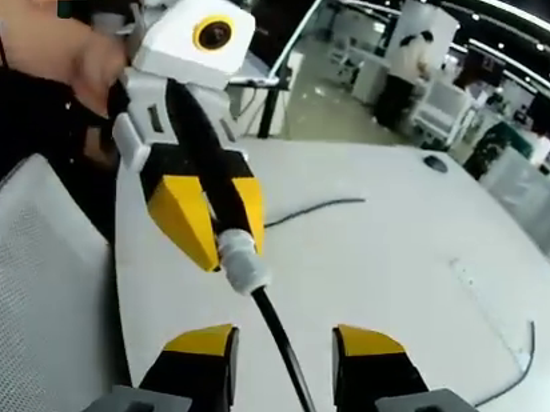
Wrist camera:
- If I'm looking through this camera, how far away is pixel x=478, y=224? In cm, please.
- approximately 65.9 cm
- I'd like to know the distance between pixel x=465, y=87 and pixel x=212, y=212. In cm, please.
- approximately 362.5 cm
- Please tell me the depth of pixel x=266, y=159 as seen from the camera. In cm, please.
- approximately 59.1 cm
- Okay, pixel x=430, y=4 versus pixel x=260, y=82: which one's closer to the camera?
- pixel x=260, y=82
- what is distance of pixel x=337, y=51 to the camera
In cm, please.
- approximately 401.6 cm
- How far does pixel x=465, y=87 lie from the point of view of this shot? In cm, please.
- approximately 257.9 cm
